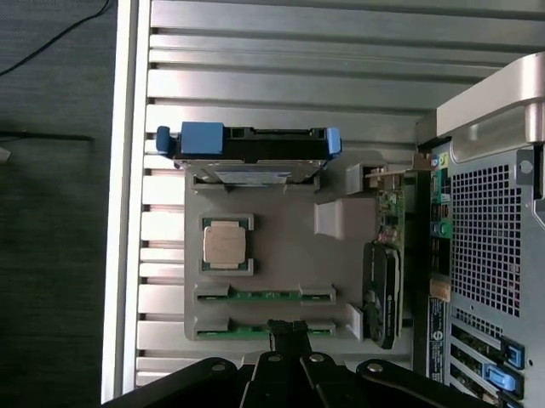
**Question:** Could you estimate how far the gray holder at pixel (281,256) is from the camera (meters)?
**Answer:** 0.363 meters

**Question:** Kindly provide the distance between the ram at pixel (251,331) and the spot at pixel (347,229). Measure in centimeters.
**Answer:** 17.8 centimeters

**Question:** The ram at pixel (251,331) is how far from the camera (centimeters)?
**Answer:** 34.5 centimeters

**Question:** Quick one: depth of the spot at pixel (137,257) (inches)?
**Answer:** 14.4 inches

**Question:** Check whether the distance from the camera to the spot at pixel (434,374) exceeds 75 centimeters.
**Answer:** no

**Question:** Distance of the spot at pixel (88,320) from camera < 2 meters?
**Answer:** yes

